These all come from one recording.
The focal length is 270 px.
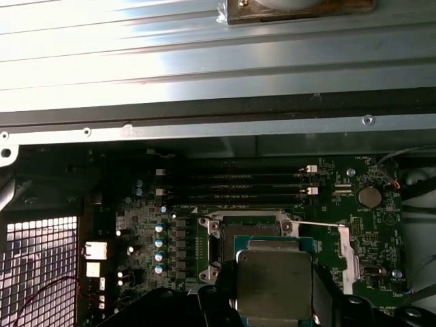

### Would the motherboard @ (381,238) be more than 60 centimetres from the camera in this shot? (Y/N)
N

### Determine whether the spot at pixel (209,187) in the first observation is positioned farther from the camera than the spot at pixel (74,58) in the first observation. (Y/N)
N

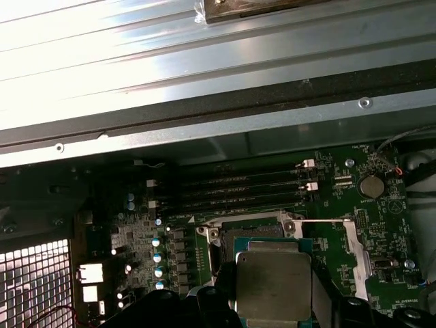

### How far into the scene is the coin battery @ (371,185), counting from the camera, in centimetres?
23.9 centimetres

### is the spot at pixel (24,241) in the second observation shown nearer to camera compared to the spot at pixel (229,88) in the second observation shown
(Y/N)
Y

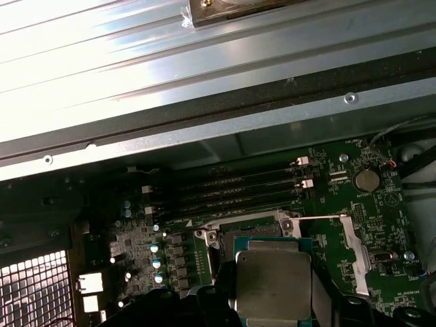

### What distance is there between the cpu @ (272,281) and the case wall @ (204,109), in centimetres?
9.9 centimetres

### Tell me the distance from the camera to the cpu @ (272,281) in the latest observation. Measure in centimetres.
14.6 centimetres

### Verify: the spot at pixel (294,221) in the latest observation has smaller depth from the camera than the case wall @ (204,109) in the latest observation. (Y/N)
N

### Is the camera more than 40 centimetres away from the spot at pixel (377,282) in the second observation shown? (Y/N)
N

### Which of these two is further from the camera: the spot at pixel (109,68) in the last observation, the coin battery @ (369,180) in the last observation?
the spot at pixel (109,68) in the last observation

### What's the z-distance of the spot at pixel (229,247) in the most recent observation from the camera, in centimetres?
25.4 centimetres

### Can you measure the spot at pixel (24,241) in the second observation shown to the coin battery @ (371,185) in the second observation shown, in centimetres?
28.5 centimetres

